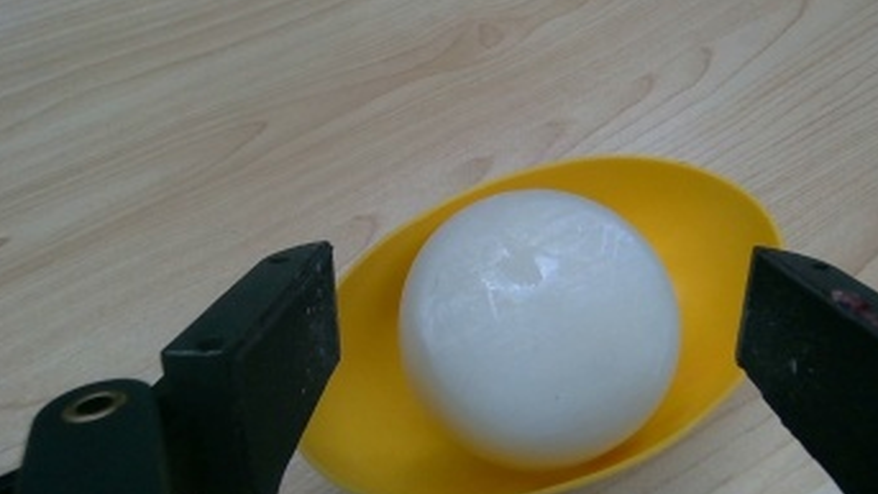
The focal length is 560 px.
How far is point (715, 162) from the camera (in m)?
0.220
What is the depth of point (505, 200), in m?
0.134
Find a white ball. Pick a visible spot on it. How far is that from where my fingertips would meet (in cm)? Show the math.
Where the fingertips would meet: pixel (531, 283), depth ≈ 11.4 cm
White ball: pixel (541, 316), depth ≈ 11.7 cm
Forward = object depth − fingertip depth = 11.7 − 11.4 = 0.3 cm
Right of the fingertips ≈ 0.2 cm
Down from the fingertips ≈ 0.7 cm
Straight-line distance = √(forward² + right² + down²) = √(0.3² + 0.2² + 0.7²) = 0.8 cm
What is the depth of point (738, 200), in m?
0.147
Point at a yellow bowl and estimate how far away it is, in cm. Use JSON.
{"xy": [380, 446], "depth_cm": 13.2}
